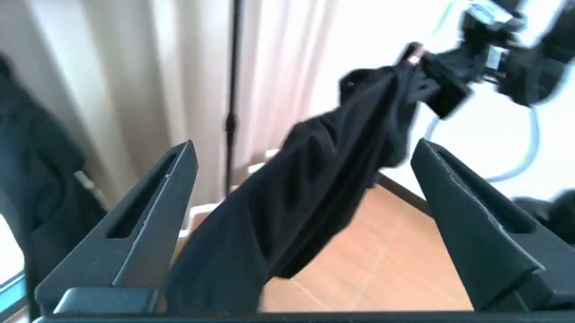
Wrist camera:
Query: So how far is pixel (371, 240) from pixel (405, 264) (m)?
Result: ~0.191m
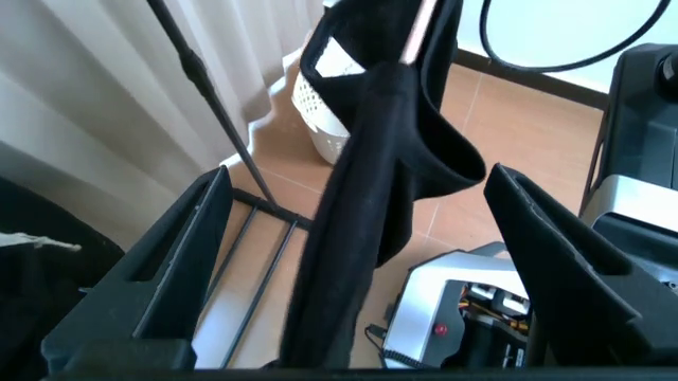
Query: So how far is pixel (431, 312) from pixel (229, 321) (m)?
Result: ~0.680m
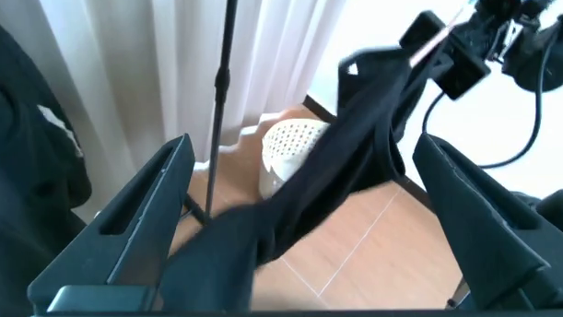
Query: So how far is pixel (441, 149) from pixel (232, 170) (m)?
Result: ~1.409m
